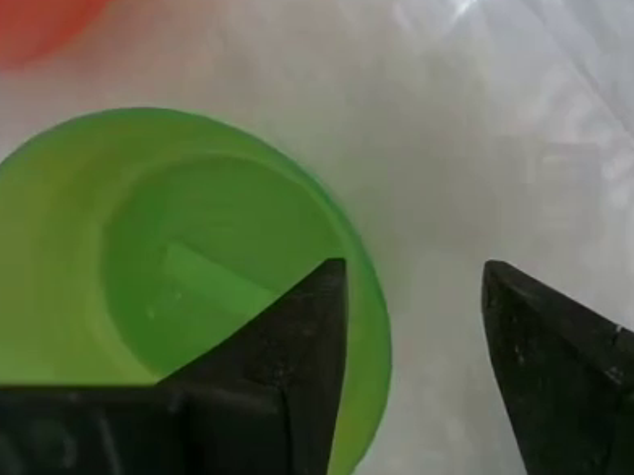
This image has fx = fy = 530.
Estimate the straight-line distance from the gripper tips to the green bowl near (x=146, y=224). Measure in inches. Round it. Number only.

4

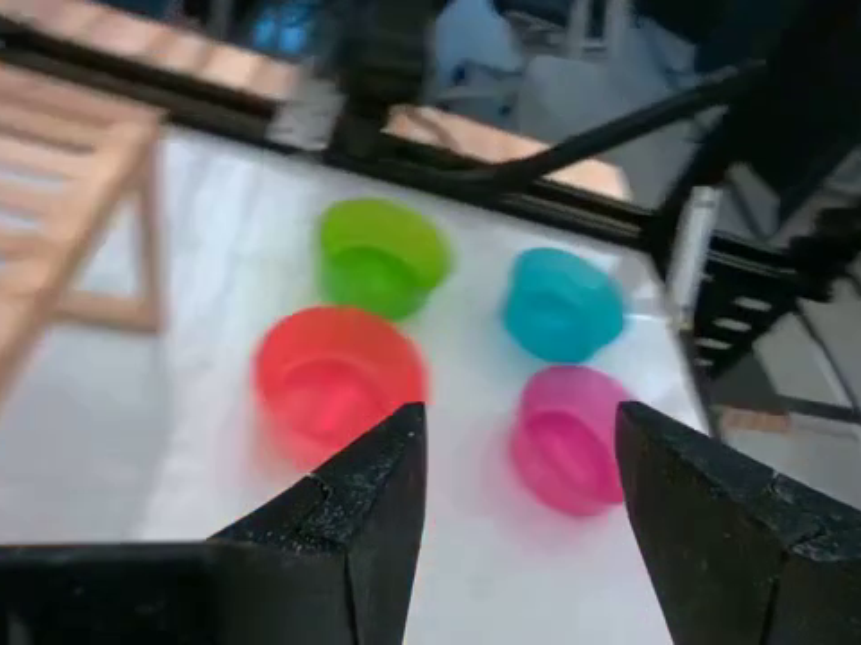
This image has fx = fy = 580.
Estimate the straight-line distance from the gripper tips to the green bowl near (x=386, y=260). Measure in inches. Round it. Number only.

16

